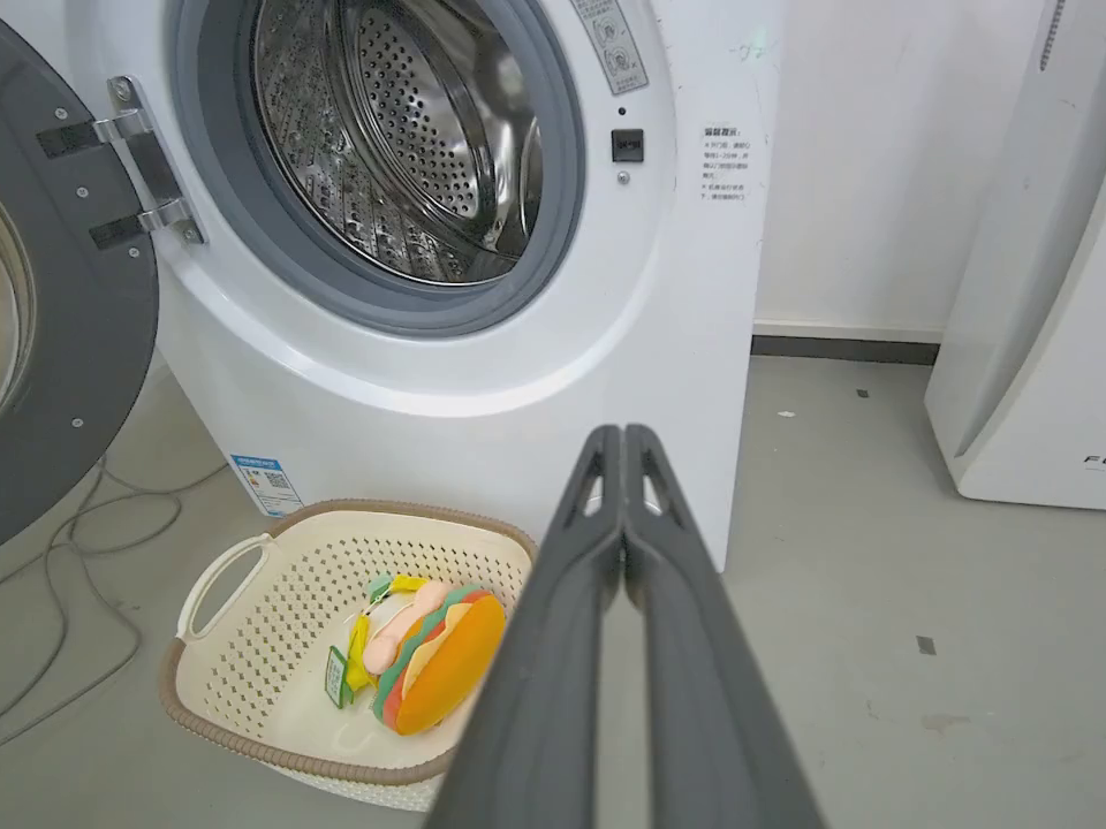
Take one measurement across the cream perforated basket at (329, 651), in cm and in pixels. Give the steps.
True size ≈ 25.1 cm
Opposite edges: (280, 772), (392, 502)
Apparent size = √((392 - 280)² + (772 - 502)²) = 292 px
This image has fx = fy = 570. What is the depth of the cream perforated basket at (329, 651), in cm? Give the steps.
Distance from the camera = focal length × true size / apparent size = 570 × 25.1 / 292 = 49.0 cm
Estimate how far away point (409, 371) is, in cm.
56.1
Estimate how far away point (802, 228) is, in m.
0.88
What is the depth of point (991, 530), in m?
0.70
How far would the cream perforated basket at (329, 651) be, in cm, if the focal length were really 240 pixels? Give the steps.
Distance from the camera = focal length × true size / apparent size = 240 × 25.1 / 292 = 20.6 cm
